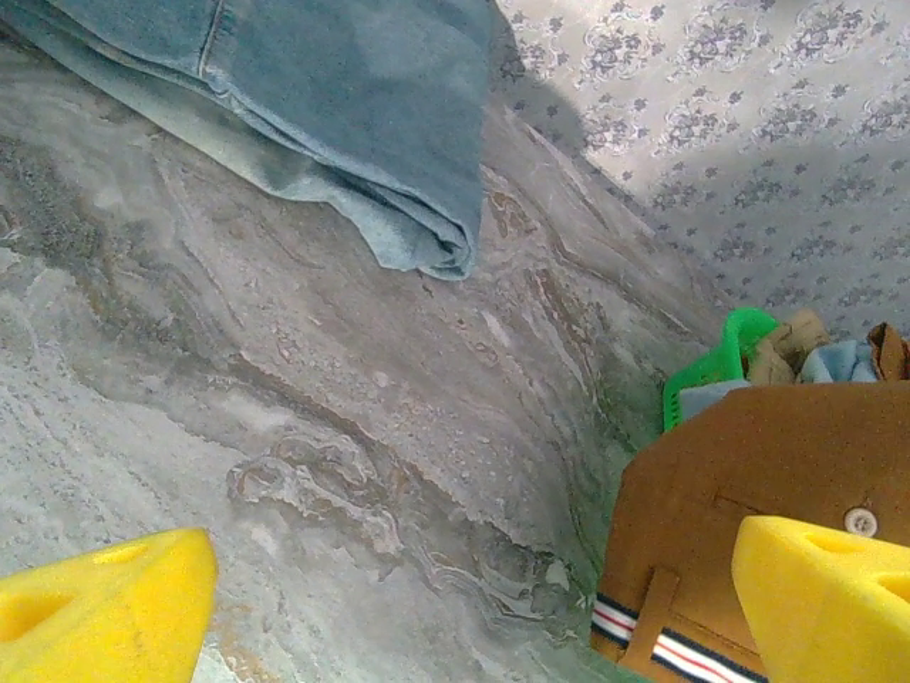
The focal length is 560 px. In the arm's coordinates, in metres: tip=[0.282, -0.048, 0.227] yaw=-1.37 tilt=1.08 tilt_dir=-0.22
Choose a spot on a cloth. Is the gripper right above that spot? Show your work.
Cloth: pixel (343, 103)
Where the gripper would land: (178, 603)
Gap right in the image ≈ 0.024 m
Gap up in the image ≈ 0.301 m
Image right, in the arm's axes = (cos(yaw), sin(yaw)) = (cos(-1.37), sin(-1.37)) = (0.199, -0.980)
Image up, in the arm's axes = (-sin(yaw), cos(yaw)) = (0.980, 0.199)
Move = gap right × image right + gap up × image up = 0.024 × (0.199, -0.980) + 0.301 × (0.980, 0.199) = (0.300, 0.036) m
Goal = tip + move = (0.282, -0.048) + (0.300, 0.036) = (0.582, -0.012) m
Distance to move = √(0.300² + 0.036²) = 0.302 m
Lined up (within 0.02 m)? 0.302 ≥ 0.02, so no
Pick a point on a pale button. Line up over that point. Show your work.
Pale button: pixel (860, 522)
Where the gripper would land: (178, 603)
Gap right in the image ≈ 0.262 m
Gap up in the image ≈ 0.039 m
Image right, in the arm's axes = (cos(yaw), sin(yaw)) = (cos(-1.37), sin(-1.37)) = (0.199, -0.980)
Image up, in the arm's axes = (-sin(yaw), cos(yaw)) = (0.980, 0.199)
Move = gap right × image right + gap up × image up = 0.262 × (0.199, -0.980) + 0.039 × (0.980, 0.199) = (0.090, -0.249) m
Goal = tip + move = (0.282, -0.048) + (0.090, -0.249) = (0.372, -0.297) m
Distance to move = √(0.090² + (-0.249)²) = 0.265 m
Lined up before moving (within 0.02 m)? 0.265 ≥ 0.02, so no
